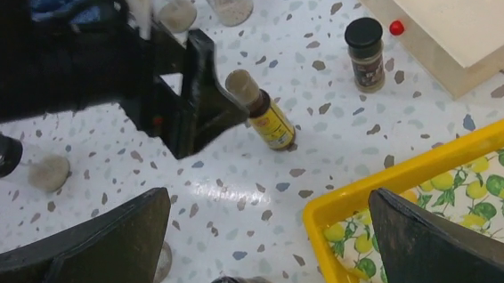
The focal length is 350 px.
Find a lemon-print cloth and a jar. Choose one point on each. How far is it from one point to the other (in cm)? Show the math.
Lemon-print cloth: pixel (496, 194), depth ≈ 35.0 cm
Jar: pixel (363, 33), depth ≈ 37.9 cm
Offset in the image plane ≈ 21.3 cm
Depth offset = 37.9 - 35.0 = 2.9 cm
Distance = √(offset in the image plane² + depth offset²) = √(21.3² + 2.9²) = 21.5 cm
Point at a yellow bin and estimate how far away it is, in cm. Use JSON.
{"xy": [336, 206], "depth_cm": 37.6}
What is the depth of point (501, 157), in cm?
36.5
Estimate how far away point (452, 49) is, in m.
0.445
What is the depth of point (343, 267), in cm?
37.3
